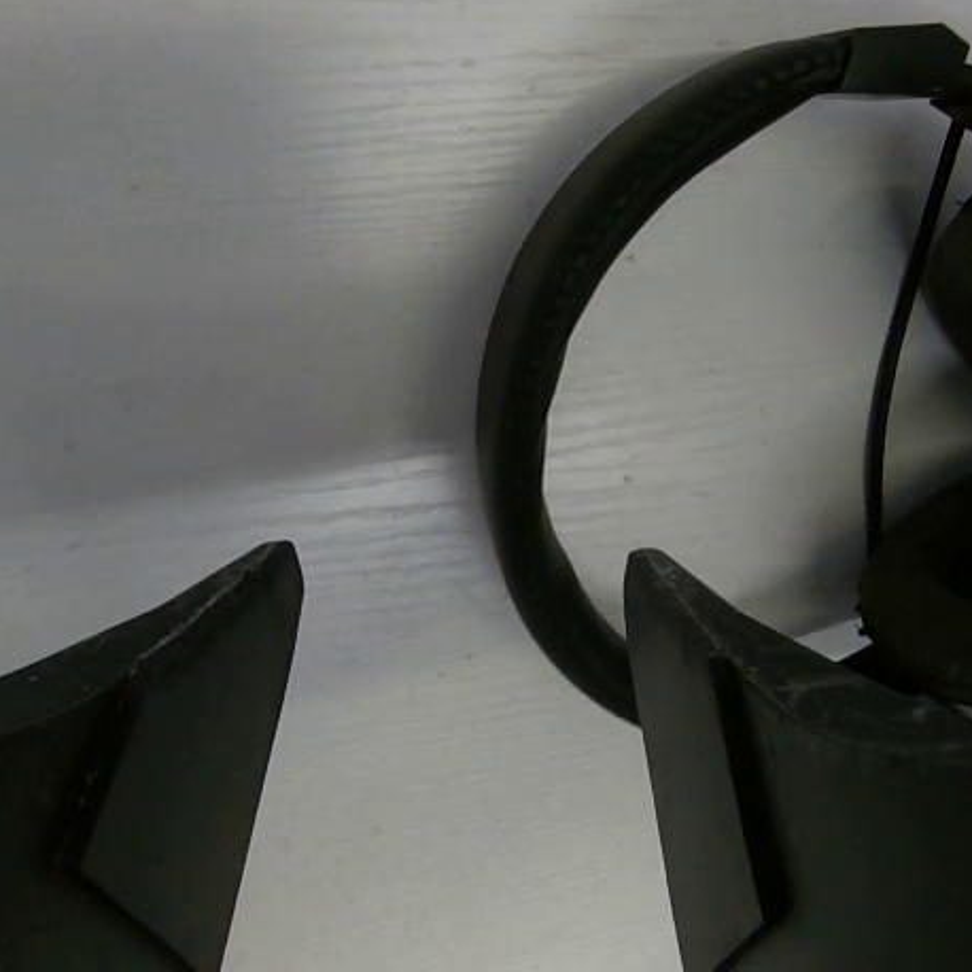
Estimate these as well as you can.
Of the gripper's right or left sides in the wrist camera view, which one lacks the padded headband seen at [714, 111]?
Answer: left
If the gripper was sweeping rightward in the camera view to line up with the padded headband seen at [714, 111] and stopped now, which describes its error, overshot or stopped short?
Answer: stopped short
